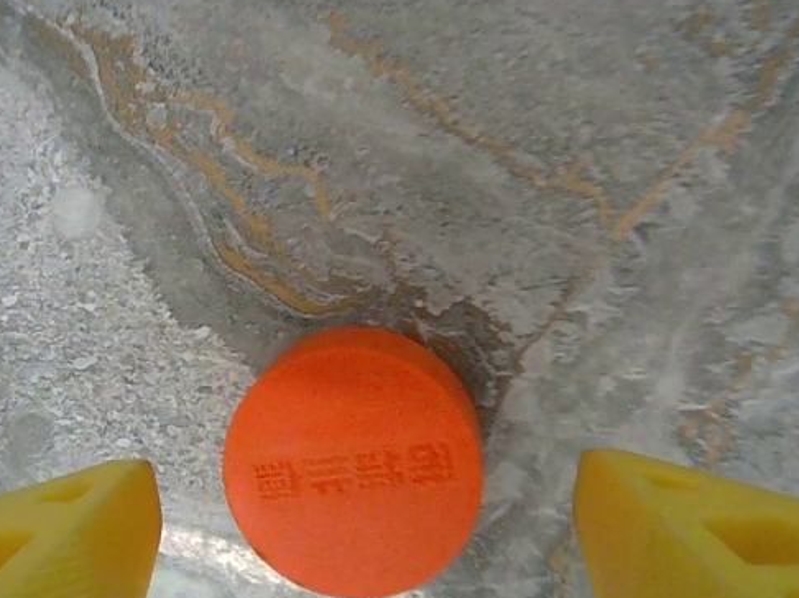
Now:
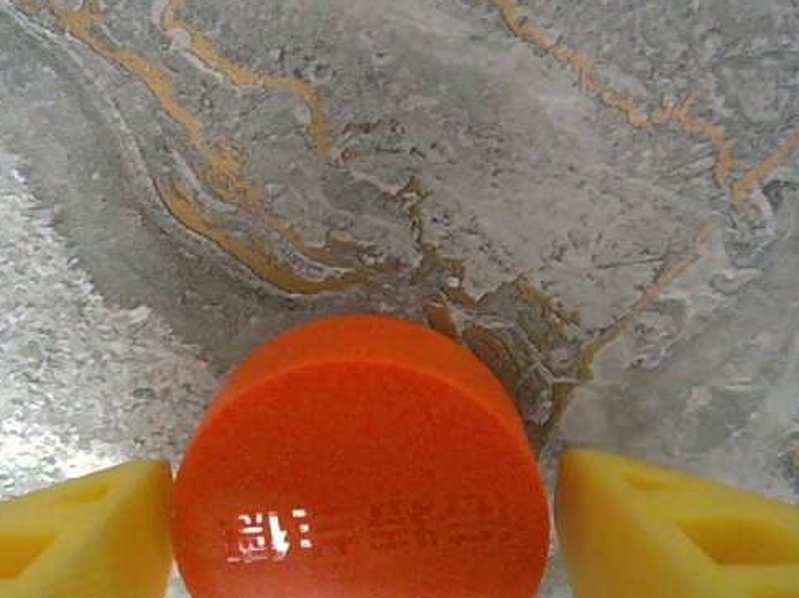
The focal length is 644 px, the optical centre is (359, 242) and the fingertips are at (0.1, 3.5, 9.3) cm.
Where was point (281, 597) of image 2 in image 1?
[297, 520]
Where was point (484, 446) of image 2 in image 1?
[434, 410]
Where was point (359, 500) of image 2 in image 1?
[348, 451]
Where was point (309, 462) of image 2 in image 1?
[313, 425]
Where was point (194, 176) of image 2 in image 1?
[239, 235]
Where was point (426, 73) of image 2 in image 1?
[392, 159]
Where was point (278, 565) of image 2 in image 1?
[294, 497]
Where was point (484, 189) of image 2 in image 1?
[436, 237]
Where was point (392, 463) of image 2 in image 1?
[370, 425]
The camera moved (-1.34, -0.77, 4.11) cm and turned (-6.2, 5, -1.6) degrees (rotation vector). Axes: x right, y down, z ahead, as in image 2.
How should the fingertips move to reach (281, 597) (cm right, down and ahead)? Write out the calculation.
In image 1: (297, 520)
Lens distortion: small
Corrected for the turn = (297, 520) rotated by (6.2, -5, 1.6) degrees = (237, 441)
Parallax in y = 441 - 597 = -156 px
Pixels from centre = 441 - 242 = 199 px
Depth = (focal length × move down - pixels from centre × move ahead) / parallax = (644 × (-0.77) - 199 × 4.11) / (-156) = (-495.88 - 817.89) / (-156) = -1313.77 / (-156) = 8.4 cm
Right of the camera = (x - centre x) × depth / focal length = (281 - 359) × 8.4 / 644 = -1.0 cm
Down from the camera = (y - centre y) × depth / focal length = (597 - 242) × 8.4 / 644 = 4.6 cm
Offset = (right, down, depth) - fingertips = (-1.0, 4.6, 8.4) - (0.1, 3.5, 9.3) = (-1.1, 1.1, -0.9) cm
Between the fingers? yes
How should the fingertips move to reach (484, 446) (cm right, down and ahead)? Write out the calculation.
In image 1: (434, 410)
Lens distortion: small
Corrected for the turn = (434, 410) rotated by (6.2, -5, 1.6) degrees = (373, 338)
Parallax in x = 373 - 484 = -111 px
Pixels from centre = 373 - 359 = 14 px
Depth = (focal length × move right - pixels from centre × move ahead) / parallax = (644 × (-1.34) - 14 × 4.11) / (-111) = (-862.96 - 57.54) / (-111) = -920.5 / (-111) = 8.3 cm
Right of the camera = (x - centre x) × depth / focal length = (484 - 359) × 8.3 / 644 = 1.6 cm
Down from the camera = (y - centre y) × depth / focal length = (446 - 242) × 8.3 / 644 = 2.6 cm
Offset = (right, down, depth) - fingertips = (1.6, 2.6, 8.3) - (0.1, 3.5, 9.3) = (1.5, -0.9, -1.0) cm
Between the fingers? maybe
